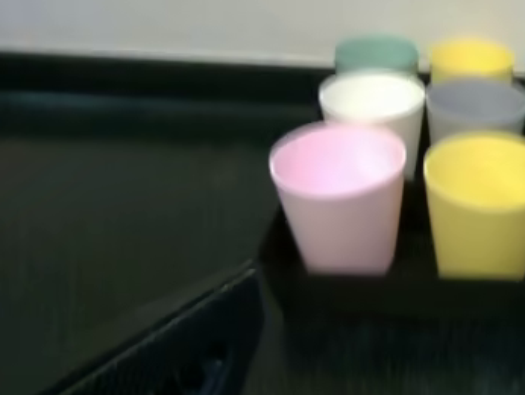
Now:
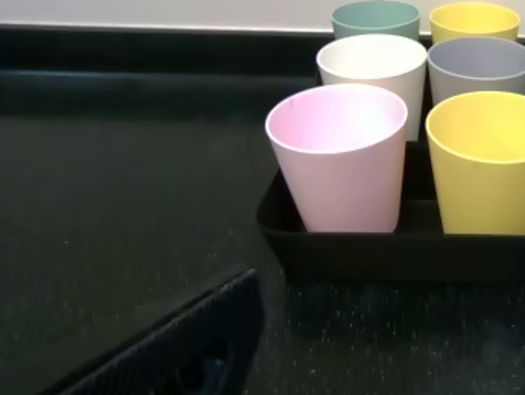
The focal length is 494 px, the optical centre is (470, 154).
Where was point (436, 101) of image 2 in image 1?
[433, 139]
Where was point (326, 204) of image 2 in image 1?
[325, 243]
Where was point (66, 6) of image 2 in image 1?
[74, 34]
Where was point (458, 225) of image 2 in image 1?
[452, 267]
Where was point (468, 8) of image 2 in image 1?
[465, 46]
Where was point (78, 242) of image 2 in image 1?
[81, 273]
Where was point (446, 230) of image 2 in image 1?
[441, 271]
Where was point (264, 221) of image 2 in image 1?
[265, 259]
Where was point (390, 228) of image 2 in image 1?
[386, 265]
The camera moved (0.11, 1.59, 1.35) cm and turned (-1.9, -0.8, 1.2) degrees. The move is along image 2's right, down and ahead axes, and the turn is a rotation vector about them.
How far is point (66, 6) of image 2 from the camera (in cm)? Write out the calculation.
Same point in image 1: (74, 34)
Lens distortion: too large to triangulate
Depth ≈ 45.3 cm
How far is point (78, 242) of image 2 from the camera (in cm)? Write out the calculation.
Same point in image 1: (81, 273)
Lens distortion: too large to triangulate
Depth ≈ 29.9 cm
